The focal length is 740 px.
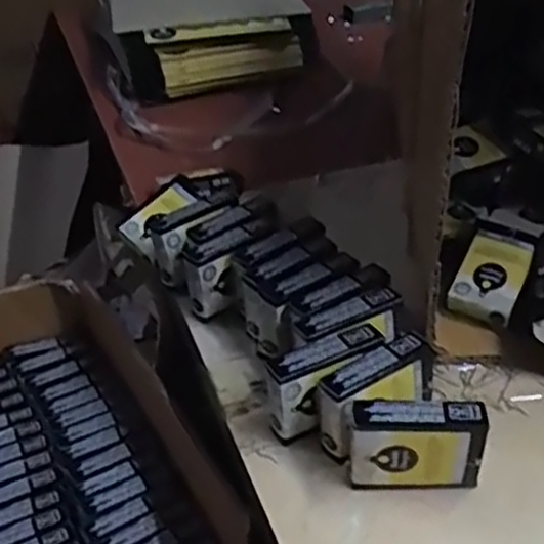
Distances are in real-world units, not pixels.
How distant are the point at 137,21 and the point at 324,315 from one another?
0.53 m

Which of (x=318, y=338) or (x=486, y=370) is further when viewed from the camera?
(x=486, y=370)

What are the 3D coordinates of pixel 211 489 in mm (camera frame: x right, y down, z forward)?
(-42, 152, 516)

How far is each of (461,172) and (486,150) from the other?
0.03m

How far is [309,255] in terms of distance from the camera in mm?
511

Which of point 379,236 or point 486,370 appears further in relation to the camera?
point 379,236

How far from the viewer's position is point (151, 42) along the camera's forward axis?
0.85 m

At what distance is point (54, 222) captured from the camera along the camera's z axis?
3.497ft

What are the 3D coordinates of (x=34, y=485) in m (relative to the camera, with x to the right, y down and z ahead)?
(-0.186, 0.167, 0.582)

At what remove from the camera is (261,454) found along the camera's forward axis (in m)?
0.45

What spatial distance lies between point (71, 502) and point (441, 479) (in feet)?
0.97

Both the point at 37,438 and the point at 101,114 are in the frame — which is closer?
the point at 37,438

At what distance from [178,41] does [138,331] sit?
0.35 metres

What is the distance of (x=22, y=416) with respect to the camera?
2.111 feet

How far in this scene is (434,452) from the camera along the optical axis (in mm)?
399

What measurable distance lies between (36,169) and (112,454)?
2.645 feet

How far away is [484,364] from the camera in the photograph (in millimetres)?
502

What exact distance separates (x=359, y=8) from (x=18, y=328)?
0.66m

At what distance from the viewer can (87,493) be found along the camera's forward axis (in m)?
0.57

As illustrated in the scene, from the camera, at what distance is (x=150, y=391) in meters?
0.59

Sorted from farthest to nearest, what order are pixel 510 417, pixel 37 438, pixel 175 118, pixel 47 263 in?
1. pixel 47 263
2. pixel 175 118
3. pixel 37 438
4. pixel 510 417

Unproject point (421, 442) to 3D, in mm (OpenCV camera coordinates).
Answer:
(80, 91, 395)

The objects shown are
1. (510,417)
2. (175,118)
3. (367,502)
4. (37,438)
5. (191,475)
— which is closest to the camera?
(367,502)
